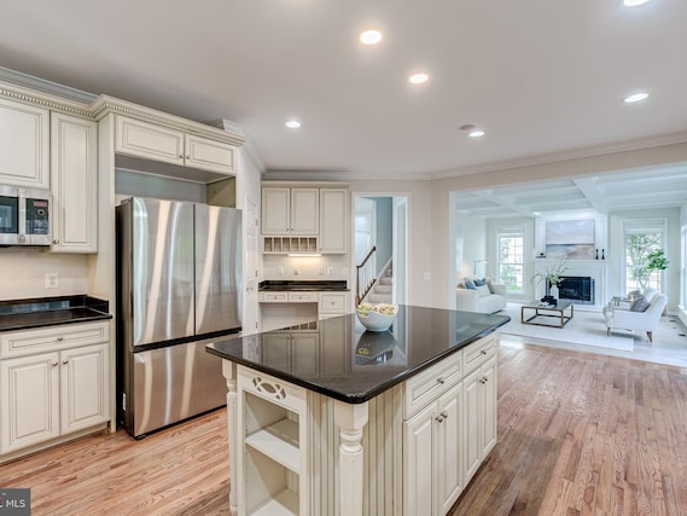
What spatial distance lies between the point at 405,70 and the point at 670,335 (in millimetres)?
6848

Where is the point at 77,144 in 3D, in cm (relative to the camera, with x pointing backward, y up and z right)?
(-259, 86, -202)

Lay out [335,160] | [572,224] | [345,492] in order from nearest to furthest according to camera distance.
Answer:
[345,492] → [335,160] → [572,224]

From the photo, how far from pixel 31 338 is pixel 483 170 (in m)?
5.42

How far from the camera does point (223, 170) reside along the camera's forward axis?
3.18 meters

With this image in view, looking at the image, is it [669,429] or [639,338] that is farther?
[639,338]

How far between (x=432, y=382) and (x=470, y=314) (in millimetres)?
1201

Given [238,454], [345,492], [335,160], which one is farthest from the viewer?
[335,160]

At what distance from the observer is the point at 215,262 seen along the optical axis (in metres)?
2.96

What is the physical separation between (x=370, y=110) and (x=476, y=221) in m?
8.47

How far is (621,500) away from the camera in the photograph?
2006 millimetres

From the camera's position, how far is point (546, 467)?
2312 millimetres

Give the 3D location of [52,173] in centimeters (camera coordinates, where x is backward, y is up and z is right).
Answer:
(-247, 61, -211)

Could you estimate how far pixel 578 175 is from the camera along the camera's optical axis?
4.58 meters

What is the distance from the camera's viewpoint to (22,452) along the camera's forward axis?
2238mm

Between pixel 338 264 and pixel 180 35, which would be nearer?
pixel 180 35

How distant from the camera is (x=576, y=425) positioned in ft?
9.48

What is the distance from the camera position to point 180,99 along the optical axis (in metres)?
2.87

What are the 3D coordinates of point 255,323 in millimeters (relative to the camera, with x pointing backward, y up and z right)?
(-4494, -843, -1148)

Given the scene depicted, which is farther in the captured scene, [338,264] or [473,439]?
[338,264]

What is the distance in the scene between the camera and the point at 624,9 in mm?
1872

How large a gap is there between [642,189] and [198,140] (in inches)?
297

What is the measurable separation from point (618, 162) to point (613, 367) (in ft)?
8.12
